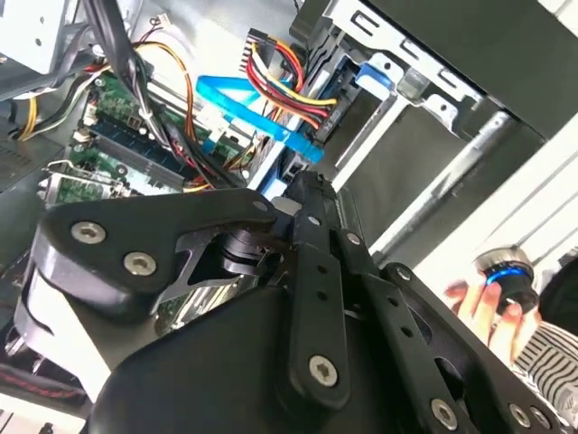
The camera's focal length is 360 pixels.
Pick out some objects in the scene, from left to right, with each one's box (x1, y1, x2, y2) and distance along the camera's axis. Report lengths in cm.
1. black cable bundle: [8, 74, 90, 140], 32.0 cm
2. black cable bundle: [51, 24, 89, 88], 23.3 cm
3. green circuit board: [56, 179, 104, 203], 37.3 cm
4. green circuit board: [69, 145, 181, 195], 35.0 cm
5. black cable bundle: [84, 0, 241, 188], 18.7 cm
6. green circuit board: [95, 74, 241, 161], 32.2 cm

